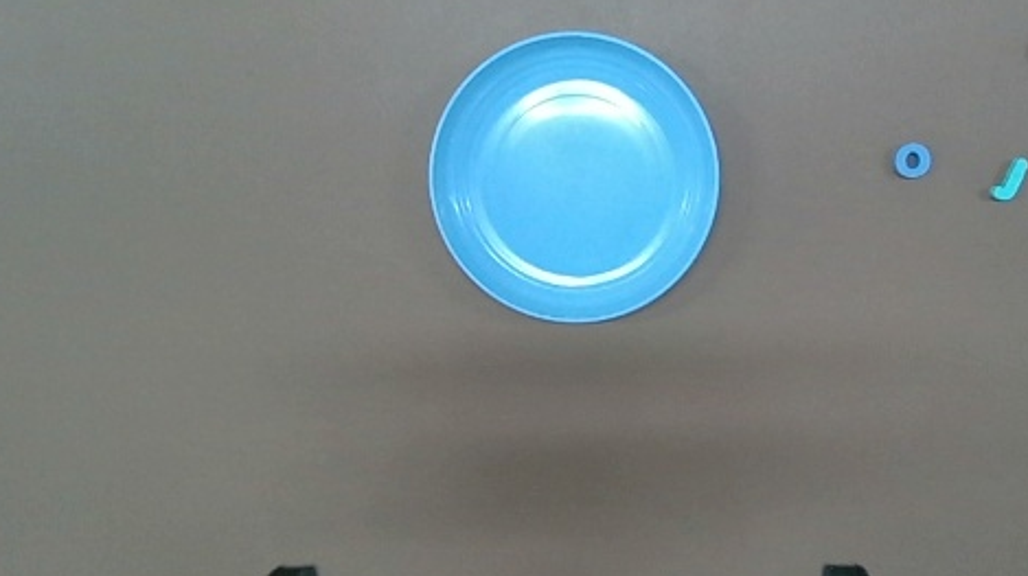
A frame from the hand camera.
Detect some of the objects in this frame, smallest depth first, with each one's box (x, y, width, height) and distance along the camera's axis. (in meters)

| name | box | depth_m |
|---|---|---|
| blue plate | [430, 33, 289, 289] | 0.594 |
| blue letter o | [894, 142, 40, 38] | 0.599 |

